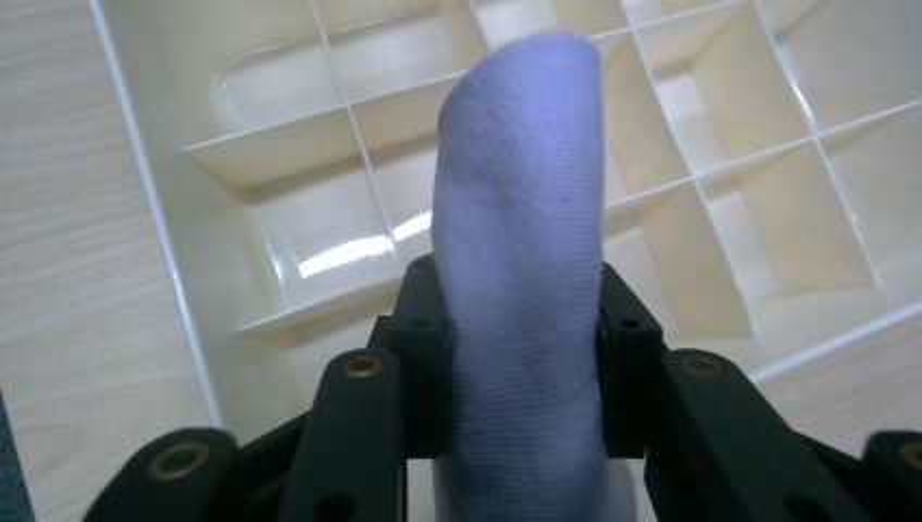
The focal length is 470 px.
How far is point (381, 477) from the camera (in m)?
0.05
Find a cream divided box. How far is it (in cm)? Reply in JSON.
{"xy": [283, 92], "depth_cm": 20.9}
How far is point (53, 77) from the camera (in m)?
0.20
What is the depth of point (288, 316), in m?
0.16
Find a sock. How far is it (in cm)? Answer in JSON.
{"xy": [522, 470], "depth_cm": 7.8}
